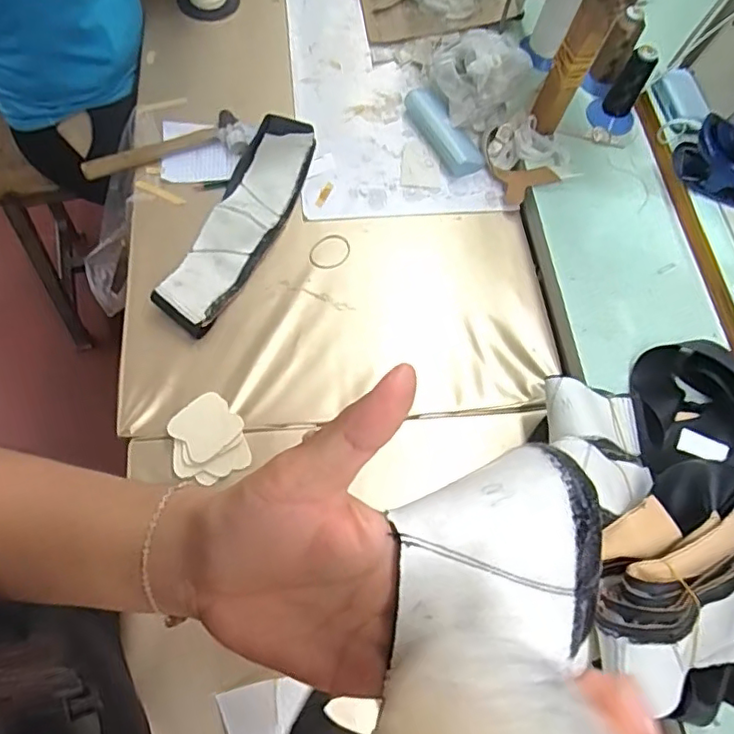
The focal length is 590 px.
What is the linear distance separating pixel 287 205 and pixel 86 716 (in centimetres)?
61.5

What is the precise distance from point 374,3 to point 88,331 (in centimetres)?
98.2

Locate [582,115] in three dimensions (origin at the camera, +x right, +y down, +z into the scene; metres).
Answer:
(0.313, -0.366, 0.853)

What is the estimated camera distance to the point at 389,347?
706mm

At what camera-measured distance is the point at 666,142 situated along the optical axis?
0.79 m

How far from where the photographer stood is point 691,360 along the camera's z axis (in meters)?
0.69

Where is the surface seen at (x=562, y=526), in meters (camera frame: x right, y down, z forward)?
(0.073, 0.060, 0.220)

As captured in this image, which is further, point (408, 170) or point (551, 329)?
point (408, 170)

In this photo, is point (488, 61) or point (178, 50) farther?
point (178, 50)

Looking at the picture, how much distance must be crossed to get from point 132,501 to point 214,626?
69mm

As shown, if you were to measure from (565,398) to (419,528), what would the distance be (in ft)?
1.48

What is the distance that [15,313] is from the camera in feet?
4.75

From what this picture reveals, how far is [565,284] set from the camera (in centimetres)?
75.7

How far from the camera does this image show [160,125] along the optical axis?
85.7cm

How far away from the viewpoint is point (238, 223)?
745 millimetres

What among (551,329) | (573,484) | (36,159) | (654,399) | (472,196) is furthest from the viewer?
(36,159)

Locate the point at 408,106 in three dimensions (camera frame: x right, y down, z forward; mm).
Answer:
(62, -391, 880)

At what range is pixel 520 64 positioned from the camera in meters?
0.82

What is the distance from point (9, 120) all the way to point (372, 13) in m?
0.59

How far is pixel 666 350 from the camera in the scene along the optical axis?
0.70m

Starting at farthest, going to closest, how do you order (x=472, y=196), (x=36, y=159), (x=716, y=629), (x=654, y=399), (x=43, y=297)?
1. (x=43, y=297)
2. (x=36, y=159)
3. (x=472, y=196)
4. (x=654, y=399)
5. (x=716, y=629)

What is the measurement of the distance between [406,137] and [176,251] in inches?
14.57
